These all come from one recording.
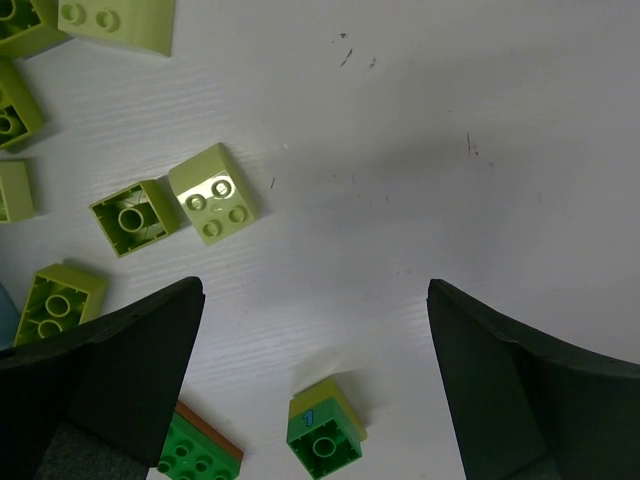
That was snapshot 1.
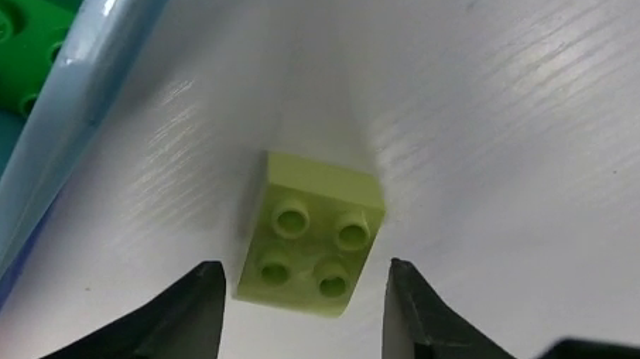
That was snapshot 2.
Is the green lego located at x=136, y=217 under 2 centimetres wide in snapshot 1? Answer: nope
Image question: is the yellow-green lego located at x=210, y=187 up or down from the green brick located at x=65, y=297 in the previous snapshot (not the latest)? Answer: up
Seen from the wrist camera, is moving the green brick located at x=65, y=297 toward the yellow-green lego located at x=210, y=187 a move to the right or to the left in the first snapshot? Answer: right
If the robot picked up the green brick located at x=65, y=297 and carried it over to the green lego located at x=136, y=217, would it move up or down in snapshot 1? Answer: up
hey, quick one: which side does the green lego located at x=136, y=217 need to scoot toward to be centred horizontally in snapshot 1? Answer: right
